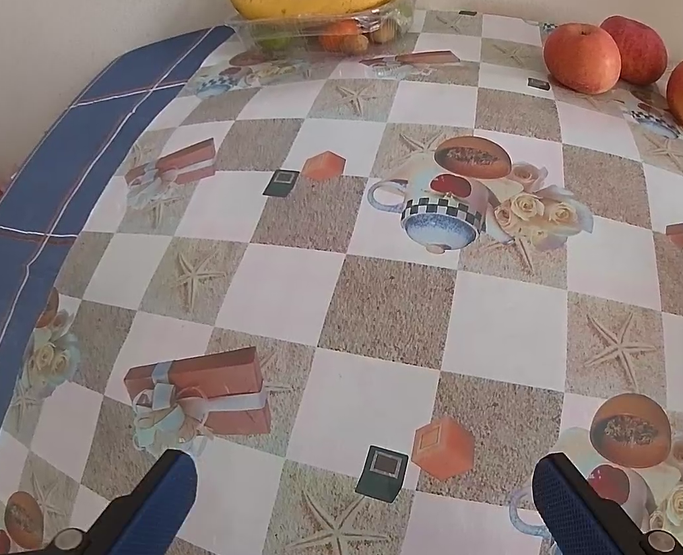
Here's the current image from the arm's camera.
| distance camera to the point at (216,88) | 379 mm |
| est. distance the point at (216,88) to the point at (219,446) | 349 mm |
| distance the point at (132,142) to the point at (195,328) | 251 mm |
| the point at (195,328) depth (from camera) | 233 mm |
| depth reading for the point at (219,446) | 193 mm |
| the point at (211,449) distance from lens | 193 mm |
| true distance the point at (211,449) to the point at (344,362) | 85 mm |
